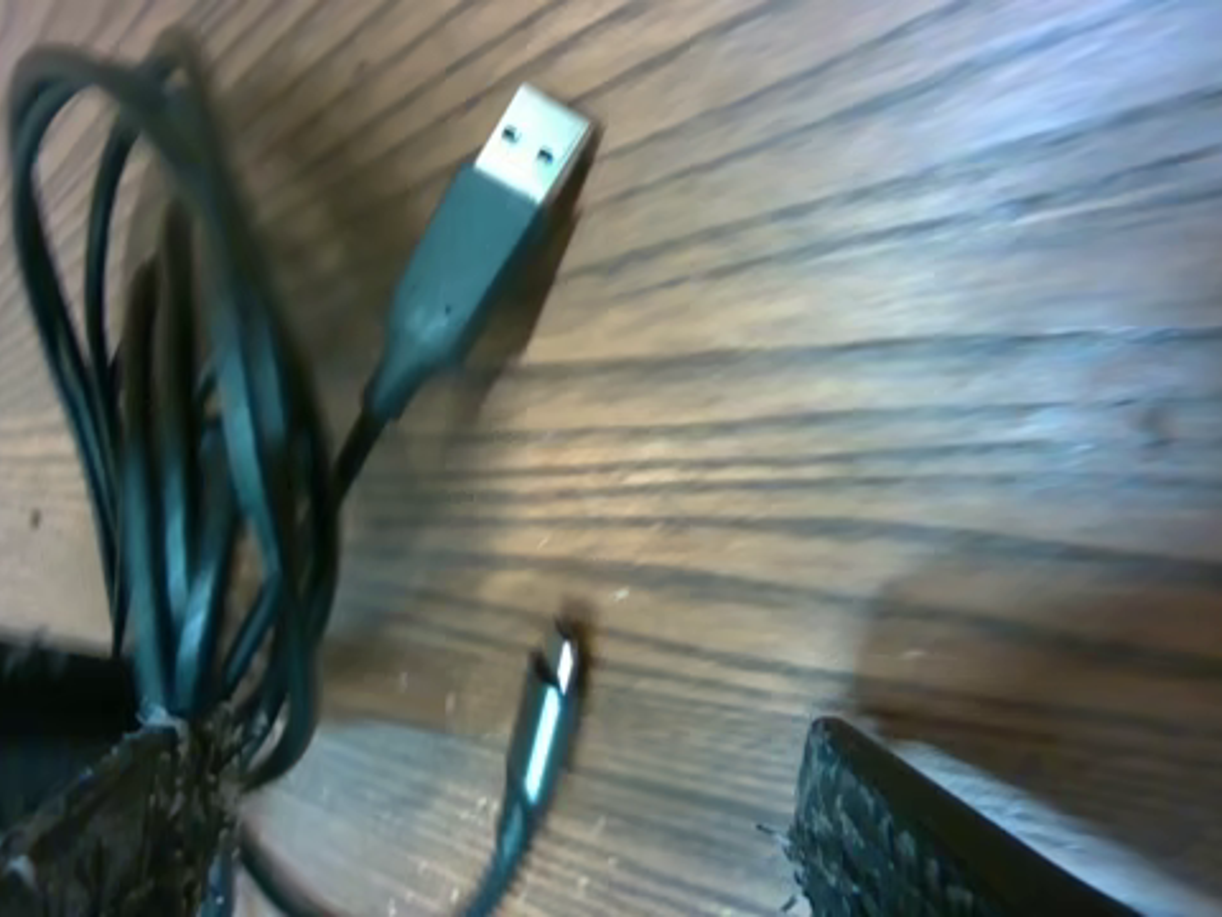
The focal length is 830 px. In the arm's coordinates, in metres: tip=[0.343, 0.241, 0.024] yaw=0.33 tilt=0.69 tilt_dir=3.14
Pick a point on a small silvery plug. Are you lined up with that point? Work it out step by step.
Small silvery plug: at (540, 714)
Going straight down, the gripper lands at: (666, 652)
Gap right in the image ≈ -0.022 m
Gap up in the image ≈ -0.018 m
Image right, in the arm's axes = (cos(yaw), sin(yaw)) = (cos(0.33), sin(0.33)) = (0.946, 0.324)
Image up, in the arm's axes = (-sin(yaw), cos(yaw)) = (-0.324, 0.946)
Move = gap right × image right + gap up × image up = -0.022 × (0.946, 0.324) + (-0.018) × (-0.324, 0.946) = (-0.015, -0.024) m
Goal = tip + move = (0.343, 0.241) + (-0.015, -0.024) = (0.328, 0.217) m
Distance to move = √((-0.015)² + (-0.024)²) = 0.028 m
Lined up (within 0.02 m)? 0.028 ≥ 0.02, so no
